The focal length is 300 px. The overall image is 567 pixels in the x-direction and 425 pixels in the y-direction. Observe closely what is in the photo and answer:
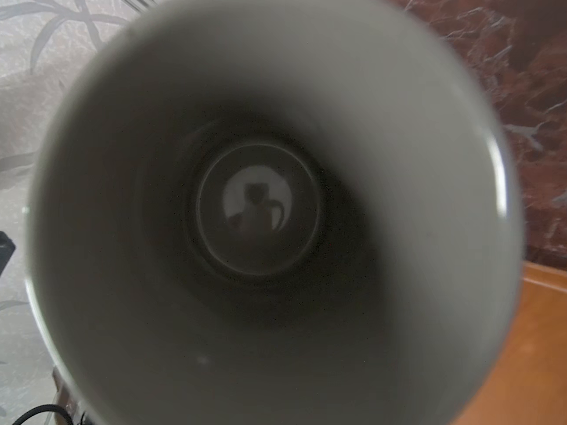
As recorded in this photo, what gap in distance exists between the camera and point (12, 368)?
586 millimetres

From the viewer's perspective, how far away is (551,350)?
19.2 centimetres

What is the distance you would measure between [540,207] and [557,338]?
0.075 meters

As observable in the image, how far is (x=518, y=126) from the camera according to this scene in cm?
23.4

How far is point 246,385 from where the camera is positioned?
73mm

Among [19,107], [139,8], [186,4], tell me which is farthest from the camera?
[139,8]

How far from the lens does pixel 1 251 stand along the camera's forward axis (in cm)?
18.2

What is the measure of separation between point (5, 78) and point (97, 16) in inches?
8.67

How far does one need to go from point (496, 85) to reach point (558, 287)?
144mm

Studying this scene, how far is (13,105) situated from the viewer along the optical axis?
512 mm

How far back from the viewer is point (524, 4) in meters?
0.255

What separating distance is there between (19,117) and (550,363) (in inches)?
31.20

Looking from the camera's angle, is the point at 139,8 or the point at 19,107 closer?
the point at 19,107

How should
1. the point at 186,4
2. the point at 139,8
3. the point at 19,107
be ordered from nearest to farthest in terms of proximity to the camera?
the point at 186,4 → the point at 19,107 → the point at 139,8

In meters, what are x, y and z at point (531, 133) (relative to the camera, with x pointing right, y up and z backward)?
(0.170, 0.052, -0.229)

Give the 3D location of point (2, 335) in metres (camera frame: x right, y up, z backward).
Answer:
(-0.593, -0.244, -0.563)

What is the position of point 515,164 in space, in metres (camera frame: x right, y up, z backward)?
(0.160, 0.032, -0.229)

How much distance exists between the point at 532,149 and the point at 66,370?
0.920 feet

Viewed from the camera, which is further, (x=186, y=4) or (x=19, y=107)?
(x=19, y=107)

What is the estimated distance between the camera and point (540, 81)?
0.234m

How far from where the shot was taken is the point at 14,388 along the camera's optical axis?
59.6 cm

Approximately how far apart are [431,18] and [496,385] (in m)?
0.292
